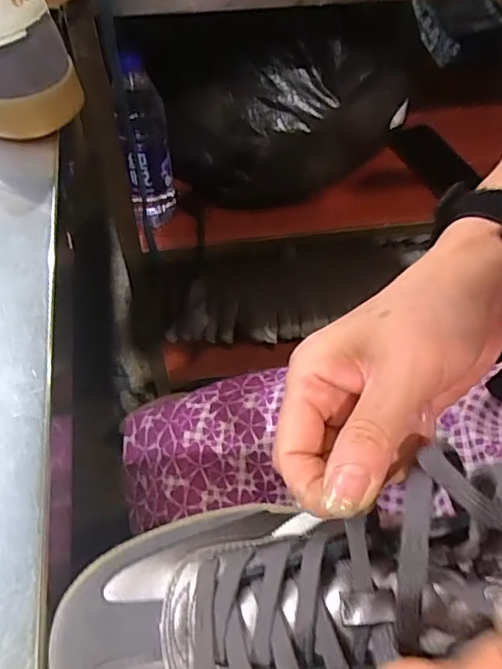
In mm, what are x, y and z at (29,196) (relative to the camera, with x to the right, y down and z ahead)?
(-174, -109, 444)

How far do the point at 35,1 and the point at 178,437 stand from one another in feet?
1.035

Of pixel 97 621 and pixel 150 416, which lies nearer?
pixel 97 621

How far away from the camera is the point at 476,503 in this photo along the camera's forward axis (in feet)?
0.612

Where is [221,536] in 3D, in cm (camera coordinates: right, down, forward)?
(-1.3, 8.6, 24.4)

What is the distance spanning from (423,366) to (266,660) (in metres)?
0.118

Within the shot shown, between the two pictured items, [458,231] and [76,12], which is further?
[76,12]

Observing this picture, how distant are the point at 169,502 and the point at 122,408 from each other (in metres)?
0.697

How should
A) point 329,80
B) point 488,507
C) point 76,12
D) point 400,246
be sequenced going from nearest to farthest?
point 488,507, point 76,12, point 329,80, point 400,246

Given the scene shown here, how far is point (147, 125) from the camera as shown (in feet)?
2.207

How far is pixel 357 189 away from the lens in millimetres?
813

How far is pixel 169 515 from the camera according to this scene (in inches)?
17.09

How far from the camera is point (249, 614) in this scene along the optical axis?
8.51 inches

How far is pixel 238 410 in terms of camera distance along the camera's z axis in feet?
1.462

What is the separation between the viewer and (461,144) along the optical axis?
929 mm

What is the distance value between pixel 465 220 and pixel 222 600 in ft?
0.603

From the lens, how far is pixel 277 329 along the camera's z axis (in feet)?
3.476

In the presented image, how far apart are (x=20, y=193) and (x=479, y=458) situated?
0.383m

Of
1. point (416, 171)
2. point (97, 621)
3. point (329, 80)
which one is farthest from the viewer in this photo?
point (416, 171)

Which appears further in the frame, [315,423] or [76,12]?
[76,12]

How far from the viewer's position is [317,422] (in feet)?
0.722

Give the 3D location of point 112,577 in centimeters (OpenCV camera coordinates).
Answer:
(-5.6, 9.9, 23.3)
